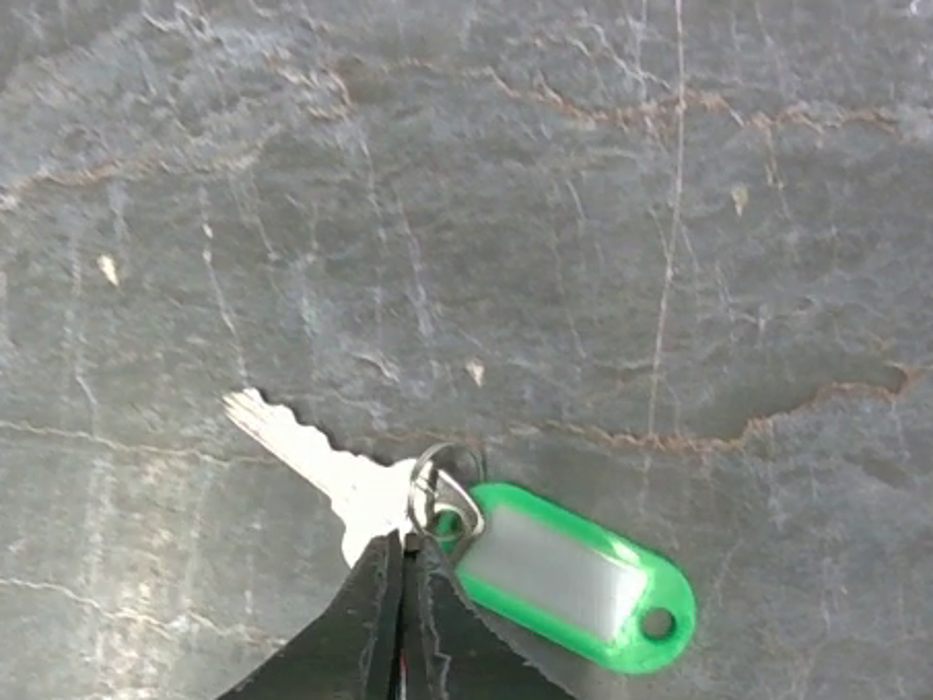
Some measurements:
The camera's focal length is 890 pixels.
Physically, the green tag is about 42 mm in length.
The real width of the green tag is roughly 22 mm.
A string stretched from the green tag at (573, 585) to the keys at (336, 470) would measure 48 mm.
